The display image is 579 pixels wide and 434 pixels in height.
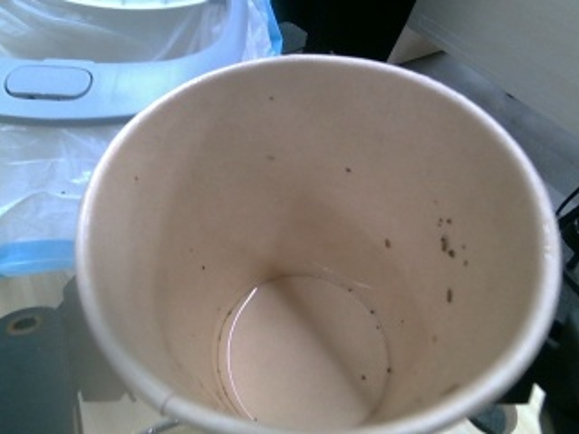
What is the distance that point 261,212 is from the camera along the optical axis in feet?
0.46

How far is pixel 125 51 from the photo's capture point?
12.79 inches

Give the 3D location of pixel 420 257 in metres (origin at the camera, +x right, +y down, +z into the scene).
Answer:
(0.036, 0.011, 0.113)

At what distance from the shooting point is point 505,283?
7.6cm

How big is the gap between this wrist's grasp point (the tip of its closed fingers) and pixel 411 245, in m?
0.04

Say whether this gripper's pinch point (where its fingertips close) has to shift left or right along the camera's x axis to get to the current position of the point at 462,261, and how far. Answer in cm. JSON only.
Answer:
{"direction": "right", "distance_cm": 4.1}

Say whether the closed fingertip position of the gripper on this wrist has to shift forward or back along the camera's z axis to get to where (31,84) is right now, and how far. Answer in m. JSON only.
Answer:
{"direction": "forward", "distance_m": 0.066}

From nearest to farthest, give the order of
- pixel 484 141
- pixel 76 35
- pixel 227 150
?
pixel 484 141 < pixel 227 150 < pixel 76 35

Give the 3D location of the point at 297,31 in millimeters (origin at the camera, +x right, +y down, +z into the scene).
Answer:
(33, -818, 1737)

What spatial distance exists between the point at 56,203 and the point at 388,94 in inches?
7.48

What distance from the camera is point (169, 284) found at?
0.341 ft

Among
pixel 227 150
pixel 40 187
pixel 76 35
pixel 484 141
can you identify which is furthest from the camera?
pixel 76 35

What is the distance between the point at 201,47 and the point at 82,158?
0.586ft

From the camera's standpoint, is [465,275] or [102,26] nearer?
[465,275]

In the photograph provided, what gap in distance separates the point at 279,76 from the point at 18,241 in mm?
205

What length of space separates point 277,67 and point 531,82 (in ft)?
5.30

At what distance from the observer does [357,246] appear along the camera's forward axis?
0.490 ft

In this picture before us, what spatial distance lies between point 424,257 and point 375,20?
4.553 feet

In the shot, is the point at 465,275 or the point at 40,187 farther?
the point at 40,187

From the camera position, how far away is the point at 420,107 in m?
0.09

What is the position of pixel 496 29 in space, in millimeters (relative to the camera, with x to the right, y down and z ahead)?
(723, -658, 1444)

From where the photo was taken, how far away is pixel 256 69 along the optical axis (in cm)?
9.4

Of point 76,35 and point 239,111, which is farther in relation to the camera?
point 76,35

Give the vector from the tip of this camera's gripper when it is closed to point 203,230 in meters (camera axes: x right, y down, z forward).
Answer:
(-0.025, -0.002, 0.010)

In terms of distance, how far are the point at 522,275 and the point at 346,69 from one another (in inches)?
2.26

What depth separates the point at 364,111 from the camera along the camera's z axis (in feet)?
0.33

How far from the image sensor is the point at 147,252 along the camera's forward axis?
91mm
